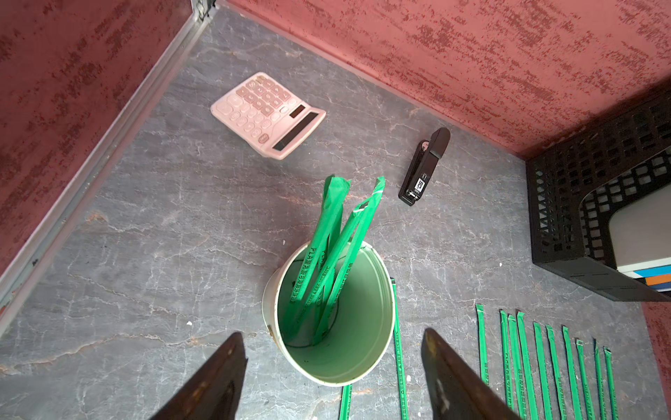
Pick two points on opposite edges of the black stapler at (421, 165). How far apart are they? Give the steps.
Actual span ~ 15.1 cm
Edges: (403, 201), (441, 127)
Span in pixels = sqrt((441 - 403)**2 + (201 - 127)**2) = 83 px
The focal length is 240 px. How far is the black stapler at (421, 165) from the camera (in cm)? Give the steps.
Distance = focal length * actual span / span in pixels = 240 * 15.1 / 83 = 43.7 cm
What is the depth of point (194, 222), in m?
0.314
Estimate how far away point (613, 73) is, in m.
0.420
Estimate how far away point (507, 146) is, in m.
0.616
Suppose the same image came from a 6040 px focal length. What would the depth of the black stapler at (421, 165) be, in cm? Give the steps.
Distance = focal length * actual span / span in pixels = 6040 * 15.1 / 83 = 1098.8 cm
